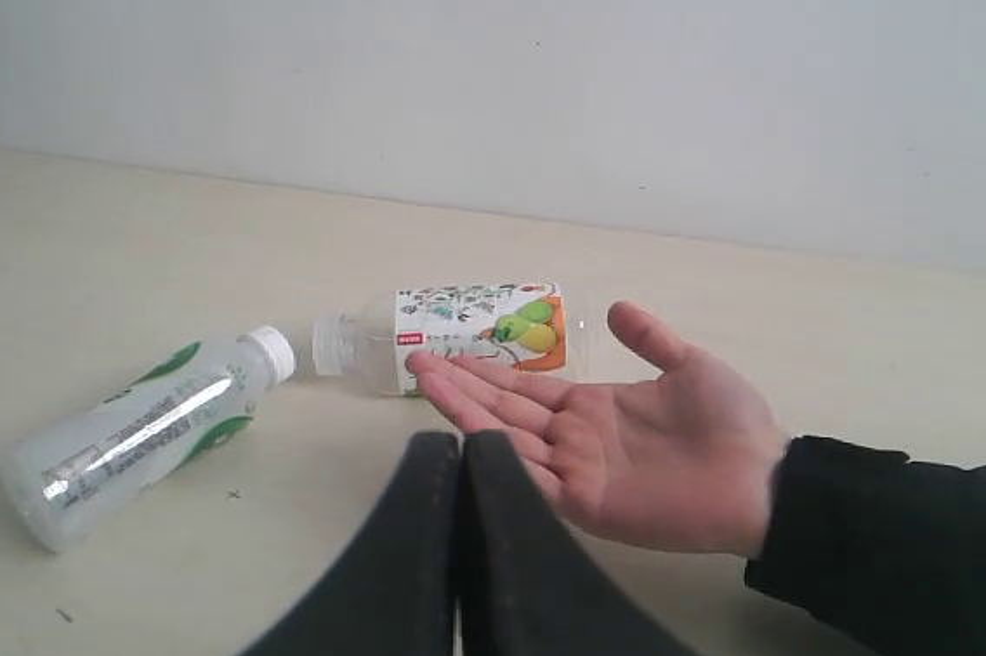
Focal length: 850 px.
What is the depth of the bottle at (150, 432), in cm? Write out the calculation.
Real size ≈ 18.2 cm
Endpoints: (17, 508), (292, 352)
Apparent size = √((292 − 17)² + (508 − 352)²) = 316 px
Depth = focal length × real size / apparent size = 850 × 18.2 / 316 = 49.0 cm
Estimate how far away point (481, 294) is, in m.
0.58
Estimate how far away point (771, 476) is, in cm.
33.4
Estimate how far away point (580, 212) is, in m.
0.79
